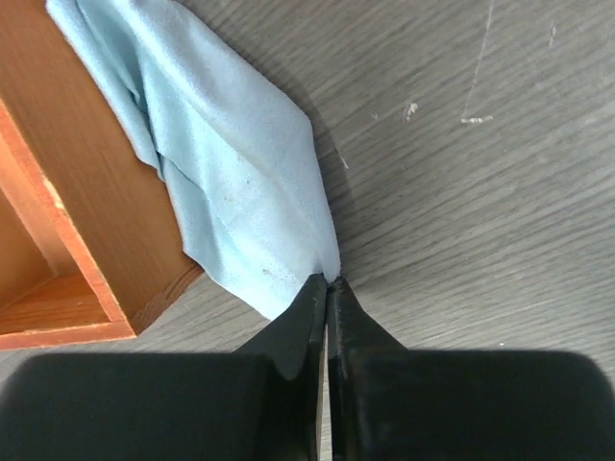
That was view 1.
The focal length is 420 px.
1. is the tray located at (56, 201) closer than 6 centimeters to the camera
No
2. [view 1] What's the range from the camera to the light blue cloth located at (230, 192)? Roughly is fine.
14 centimeters
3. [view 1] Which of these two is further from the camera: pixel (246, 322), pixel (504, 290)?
Pixel (246, 322)
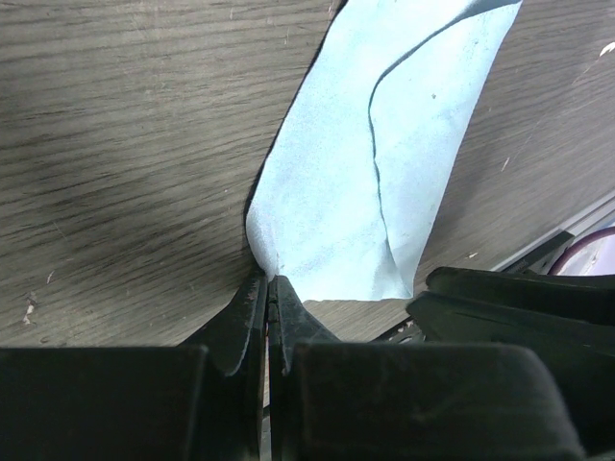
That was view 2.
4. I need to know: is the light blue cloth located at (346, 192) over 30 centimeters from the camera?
No
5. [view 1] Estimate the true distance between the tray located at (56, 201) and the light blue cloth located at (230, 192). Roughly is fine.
5 centimeters
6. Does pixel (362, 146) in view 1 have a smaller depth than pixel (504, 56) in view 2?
Yes
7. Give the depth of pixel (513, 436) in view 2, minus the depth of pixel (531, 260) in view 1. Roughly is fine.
-9 centimeters
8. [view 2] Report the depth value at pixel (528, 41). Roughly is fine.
19 centimeters
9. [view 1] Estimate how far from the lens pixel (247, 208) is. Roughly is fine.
14 centimeters
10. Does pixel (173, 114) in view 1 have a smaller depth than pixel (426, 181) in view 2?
Yes
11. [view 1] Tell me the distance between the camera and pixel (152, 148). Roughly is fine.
13 centimeters
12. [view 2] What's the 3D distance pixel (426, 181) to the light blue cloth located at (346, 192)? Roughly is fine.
5 centimeters
